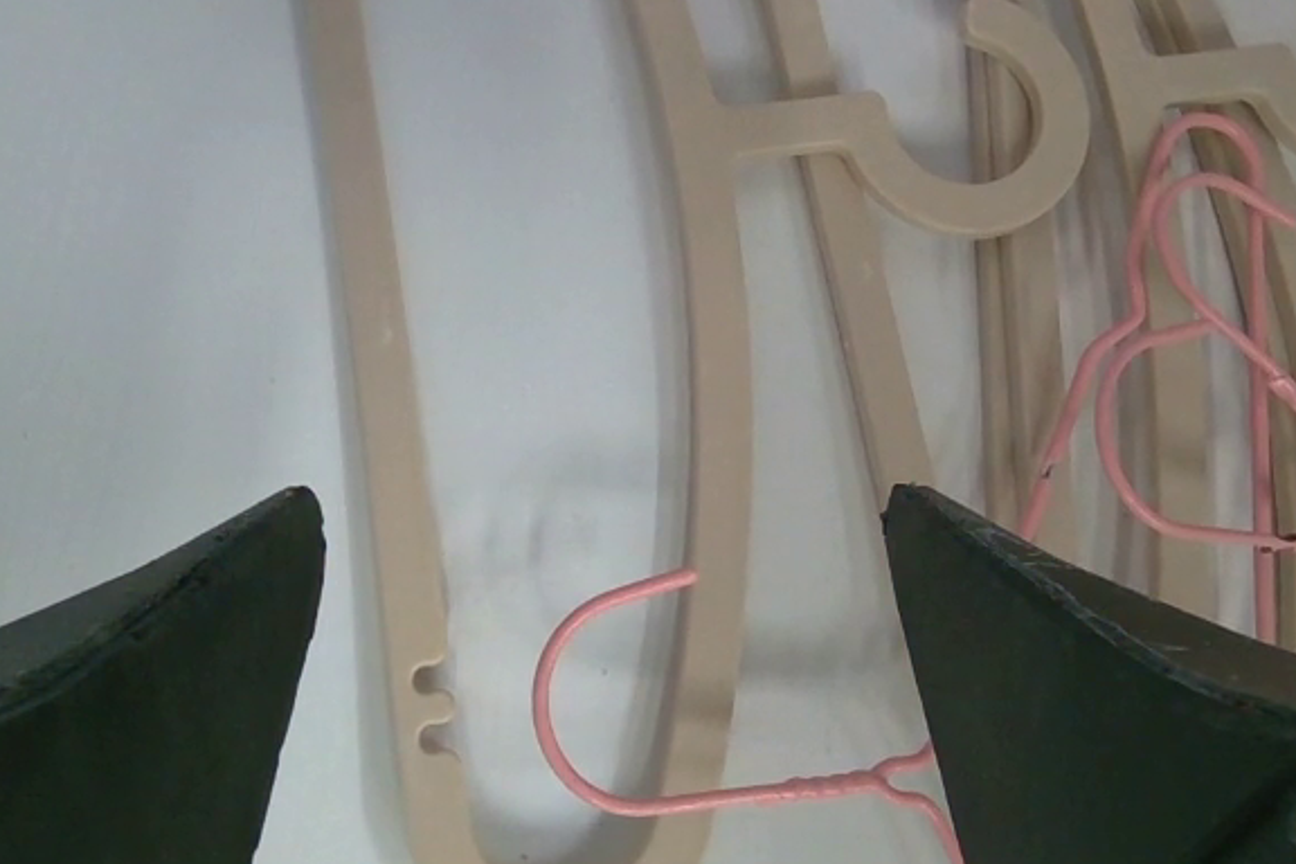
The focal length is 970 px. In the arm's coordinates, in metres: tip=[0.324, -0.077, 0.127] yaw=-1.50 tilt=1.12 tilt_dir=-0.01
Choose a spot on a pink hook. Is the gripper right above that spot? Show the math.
Pink hook: pixel (541, 691)
Spot straight below the gripper: (539, 564)
Offset right in the image ≈ 0.000 m
Offset up in the image ≈ -0.033 m
Image right, in the arm's axes = (cos(yaw), sin(yaw)) = (cos(-1.50), sin(-1.50)) = (0.071, -0.997)
Image up, in the arm's axes = (-sin(yaw), cos(yaw)) = (0.997, 0.071)
Move = offset right × image right + offset up × image up = 0.000 × (0.071, -0.997) + (-0.033) × (0.997, 0.071) = (-0.033, -0.002) m
New position = tip + move = (0.324, -0.077) + (-0.033, -0.002) = (0.291, -0.079) m
Distance to move = √((-0.033)² + (-0.002)²) = 0.033 m
Lined up (within 0.02 m)? 0.033 ≥ 0.02, so no
